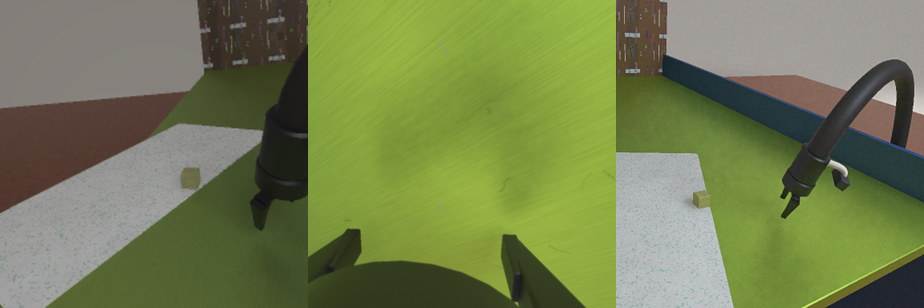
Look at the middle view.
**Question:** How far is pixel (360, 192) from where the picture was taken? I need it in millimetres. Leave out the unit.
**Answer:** 149

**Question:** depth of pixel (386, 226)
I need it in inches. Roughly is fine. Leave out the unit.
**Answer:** 6

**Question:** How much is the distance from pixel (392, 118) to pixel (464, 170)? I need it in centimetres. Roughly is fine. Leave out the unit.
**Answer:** 4

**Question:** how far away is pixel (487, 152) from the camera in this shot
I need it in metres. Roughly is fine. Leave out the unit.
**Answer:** 0.12

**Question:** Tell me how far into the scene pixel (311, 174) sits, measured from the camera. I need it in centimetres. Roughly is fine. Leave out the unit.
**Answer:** 15

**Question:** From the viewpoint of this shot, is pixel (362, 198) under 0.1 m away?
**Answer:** no

